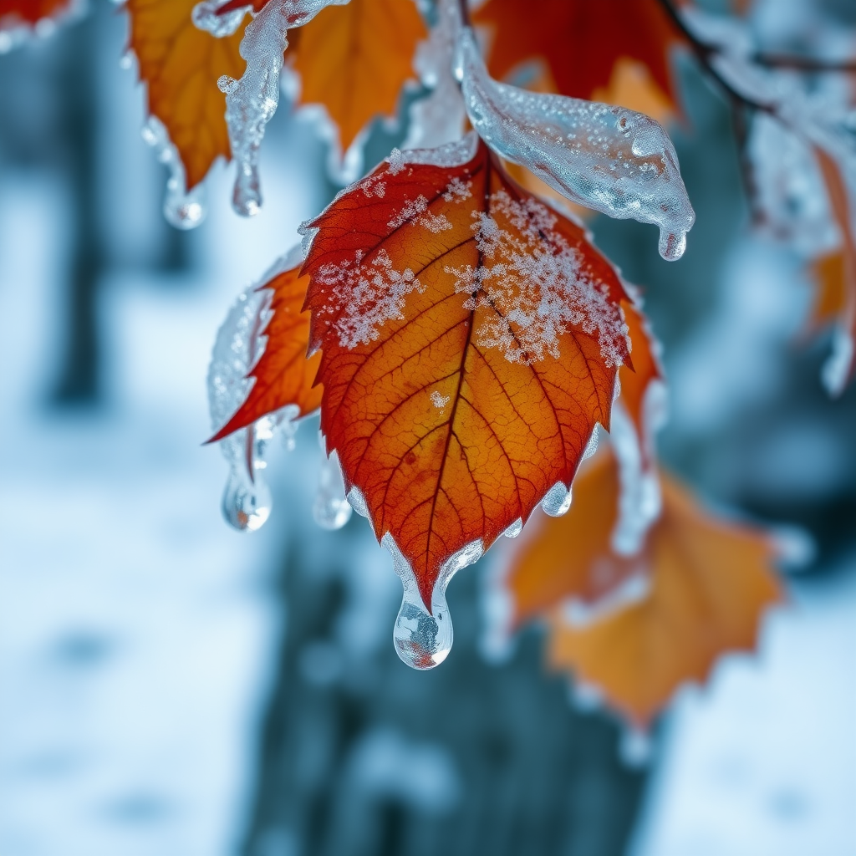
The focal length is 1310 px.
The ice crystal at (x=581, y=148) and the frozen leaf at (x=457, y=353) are 1.4 inches apart.
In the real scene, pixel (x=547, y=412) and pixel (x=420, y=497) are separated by 0.9 inches, point to point.
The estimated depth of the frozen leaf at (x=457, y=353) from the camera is 7.3 inches.
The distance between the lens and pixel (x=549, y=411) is 7.3 inches.
